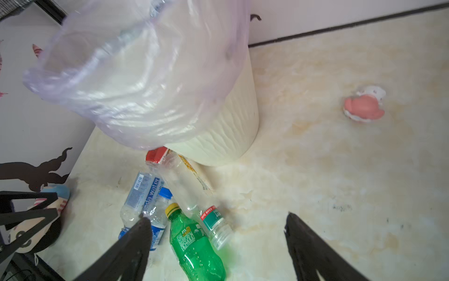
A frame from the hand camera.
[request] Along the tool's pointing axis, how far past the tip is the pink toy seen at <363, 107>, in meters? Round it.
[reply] 0.22 meters
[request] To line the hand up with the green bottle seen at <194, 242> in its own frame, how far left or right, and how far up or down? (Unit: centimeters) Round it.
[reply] 5 centimeters to the left, then 20 centimeters down
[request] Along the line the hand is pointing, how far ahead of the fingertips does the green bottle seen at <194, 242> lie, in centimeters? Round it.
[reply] 11 centimeters
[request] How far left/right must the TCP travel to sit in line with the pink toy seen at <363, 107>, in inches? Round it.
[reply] 10 inches to the right
